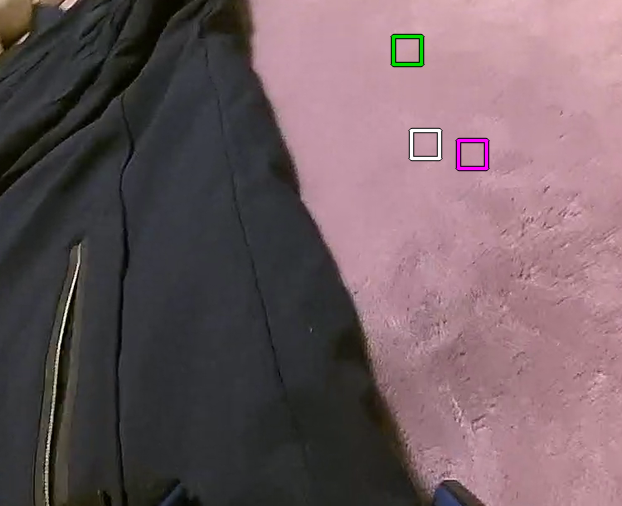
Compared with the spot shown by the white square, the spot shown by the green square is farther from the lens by 42 mm.
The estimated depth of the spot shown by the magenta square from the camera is 185 mm.
